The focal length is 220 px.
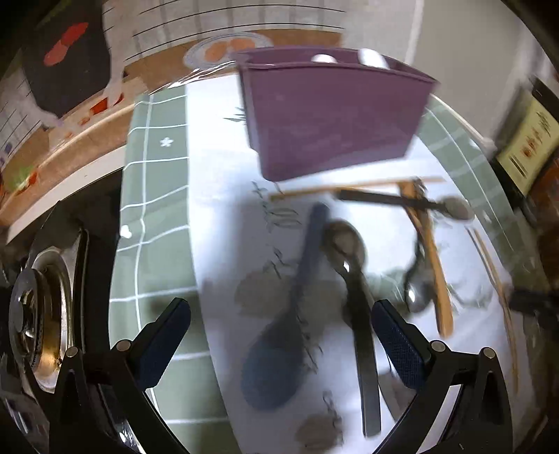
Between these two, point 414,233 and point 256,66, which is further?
point 414,233

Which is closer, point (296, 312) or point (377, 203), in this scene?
point (296, 312)

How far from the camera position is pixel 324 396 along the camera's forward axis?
10.4 centimetres

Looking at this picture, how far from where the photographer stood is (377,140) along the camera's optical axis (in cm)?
17.6

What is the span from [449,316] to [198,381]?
0.609 ft

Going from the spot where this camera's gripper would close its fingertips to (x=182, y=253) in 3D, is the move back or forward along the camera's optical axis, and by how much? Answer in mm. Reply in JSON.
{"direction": "forward", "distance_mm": 19}

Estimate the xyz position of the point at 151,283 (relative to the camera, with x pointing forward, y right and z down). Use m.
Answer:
(0.135, -0.095, 0.035)

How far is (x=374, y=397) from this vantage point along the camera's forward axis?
100 millimetres

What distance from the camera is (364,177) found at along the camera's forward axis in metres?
0.193

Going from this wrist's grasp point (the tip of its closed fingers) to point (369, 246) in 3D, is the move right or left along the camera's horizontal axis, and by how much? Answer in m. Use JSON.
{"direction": "right", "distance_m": 0.070}

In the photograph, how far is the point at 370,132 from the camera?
166 millimetres

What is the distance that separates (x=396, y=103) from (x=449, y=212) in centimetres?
12.5

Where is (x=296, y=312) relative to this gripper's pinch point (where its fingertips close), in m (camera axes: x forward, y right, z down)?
(0.004, 0.011, 0.015)

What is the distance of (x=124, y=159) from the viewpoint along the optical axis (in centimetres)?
17.9

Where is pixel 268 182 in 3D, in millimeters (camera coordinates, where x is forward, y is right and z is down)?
(187, -10, -47)

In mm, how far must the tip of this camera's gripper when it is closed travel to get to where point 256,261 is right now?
31

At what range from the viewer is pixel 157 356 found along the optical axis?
6.6 centimetres

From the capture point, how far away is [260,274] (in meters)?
0.147

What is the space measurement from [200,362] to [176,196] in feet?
0.459

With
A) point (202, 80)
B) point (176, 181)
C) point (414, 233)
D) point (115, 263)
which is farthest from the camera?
point (202, 80)

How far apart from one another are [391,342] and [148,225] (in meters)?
0.194

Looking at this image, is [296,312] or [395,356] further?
[296,312]

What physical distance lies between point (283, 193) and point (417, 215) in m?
0.124

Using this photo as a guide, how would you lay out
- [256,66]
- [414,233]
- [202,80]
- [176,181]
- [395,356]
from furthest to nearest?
[202,80]
[176,181]
[414,233]
[256,66]
[395,356]

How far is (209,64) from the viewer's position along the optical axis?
20.4cm

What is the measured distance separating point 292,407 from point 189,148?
9.87 inches

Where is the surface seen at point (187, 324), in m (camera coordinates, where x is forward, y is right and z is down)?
(0.099, -0.049, 0.047)
